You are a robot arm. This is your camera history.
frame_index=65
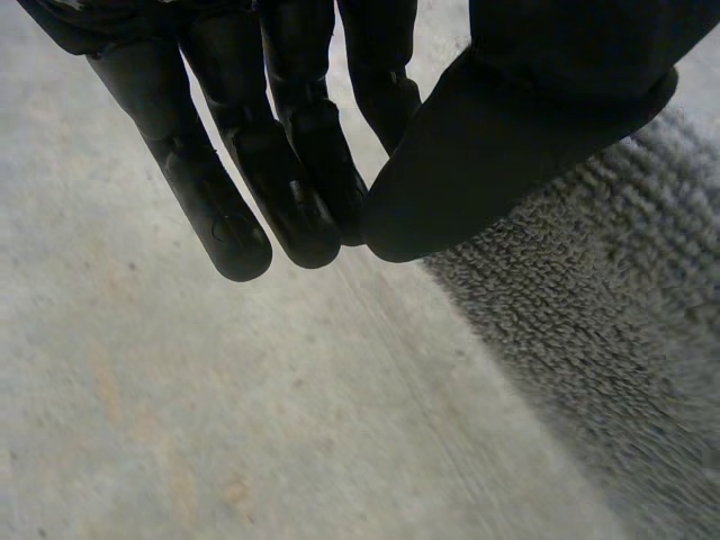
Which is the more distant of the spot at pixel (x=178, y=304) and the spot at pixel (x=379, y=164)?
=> That's the spot at pixel (x=379, y=164).
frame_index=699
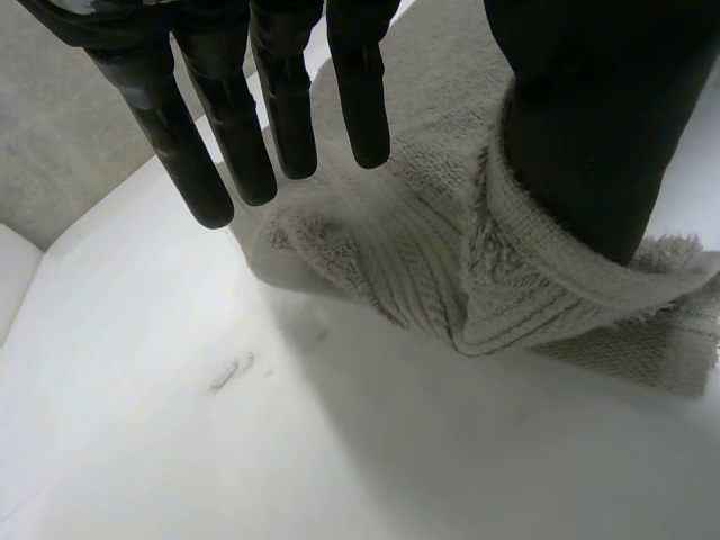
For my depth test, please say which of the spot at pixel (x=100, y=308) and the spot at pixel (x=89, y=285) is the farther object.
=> The spot at pixel (x=89, y=285), by depth.
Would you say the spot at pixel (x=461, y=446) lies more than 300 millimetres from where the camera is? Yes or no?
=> no
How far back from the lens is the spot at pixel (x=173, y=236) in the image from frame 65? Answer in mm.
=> Approximately 643 millimetres.
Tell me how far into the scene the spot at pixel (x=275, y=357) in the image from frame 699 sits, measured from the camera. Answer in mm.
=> 193 millimetres from the camera.
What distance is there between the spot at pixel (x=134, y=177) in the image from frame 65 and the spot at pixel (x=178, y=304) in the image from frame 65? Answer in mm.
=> It's about 237 millimetres.
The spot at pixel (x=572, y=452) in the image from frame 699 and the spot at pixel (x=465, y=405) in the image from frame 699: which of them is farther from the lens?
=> The farther one is the spot at pixel (x=465, y=405) in the image from frame 699.
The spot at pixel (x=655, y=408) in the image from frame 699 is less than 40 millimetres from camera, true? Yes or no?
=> no
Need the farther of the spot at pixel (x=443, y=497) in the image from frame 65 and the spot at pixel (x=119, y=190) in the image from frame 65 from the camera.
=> I think the spot at pixel (x=119, y=190) in the image from frame 65.
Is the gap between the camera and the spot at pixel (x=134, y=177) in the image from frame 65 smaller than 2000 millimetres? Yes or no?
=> yes
